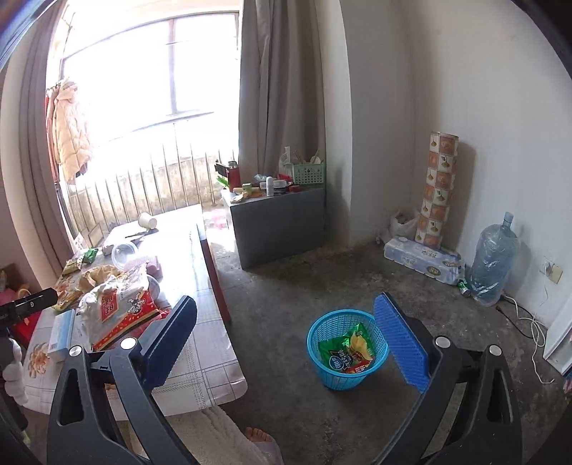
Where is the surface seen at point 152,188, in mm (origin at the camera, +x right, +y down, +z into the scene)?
(-1419, -515, 2041)

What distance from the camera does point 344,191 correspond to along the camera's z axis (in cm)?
129.7

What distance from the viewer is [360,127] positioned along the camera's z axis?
1081 millimetres

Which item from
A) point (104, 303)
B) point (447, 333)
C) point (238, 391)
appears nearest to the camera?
point (238, 391)

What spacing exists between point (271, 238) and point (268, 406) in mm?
893

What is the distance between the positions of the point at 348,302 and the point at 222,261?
81.9 centimetres

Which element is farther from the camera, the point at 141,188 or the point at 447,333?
the point at 141,188

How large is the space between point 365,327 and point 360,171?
2.940 feet

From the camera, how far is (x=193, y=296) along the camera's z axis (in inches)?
16.43

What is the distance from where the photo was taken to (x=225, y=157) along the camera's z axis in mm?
2226

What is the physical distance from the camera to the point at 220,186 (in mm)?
2347

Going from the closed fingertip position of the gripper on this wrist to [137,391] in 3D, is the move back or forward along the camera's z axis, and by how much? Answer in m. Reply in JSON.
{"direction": "back", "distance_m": 0.088}

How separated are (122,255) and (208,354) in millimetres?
495

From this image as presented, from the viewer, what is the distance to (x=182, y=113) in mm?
1904

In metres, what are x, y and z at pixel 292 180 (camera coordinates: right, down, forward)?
(0.052, -0.335, 1.286)

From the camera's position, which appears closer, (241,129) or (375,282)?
(375,282)

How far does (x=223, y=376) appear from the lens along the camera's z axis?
0.26 m

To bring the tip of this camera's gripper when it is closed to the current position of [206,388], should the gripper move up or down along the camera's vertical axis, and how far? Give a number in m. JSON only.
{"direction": "down", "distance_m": 0.175}

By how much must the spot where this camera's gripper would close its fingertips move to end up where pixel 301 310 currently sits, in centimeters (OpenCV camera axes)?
(8.0, 30.7, 85.7)

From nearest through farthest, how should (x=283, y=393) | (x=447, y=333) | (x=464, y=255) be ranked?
(x=283, y=393)
(x=447, y=333)
(x=464, y=255)

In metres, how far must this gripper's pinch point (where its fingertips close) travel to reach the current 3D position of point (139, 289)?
0.33

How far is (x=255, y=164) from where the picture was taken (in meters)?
1.38

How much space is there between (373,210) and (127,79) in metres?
2.79

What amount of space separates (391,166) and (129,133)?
241.2 cm

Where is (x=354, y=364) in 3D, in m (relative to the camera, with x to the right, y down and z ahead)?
(0.245, 0.443, 0.640)

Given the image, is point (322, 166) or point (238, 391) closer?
point (238, 391)

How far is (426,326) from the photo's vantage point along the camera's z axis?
784mm
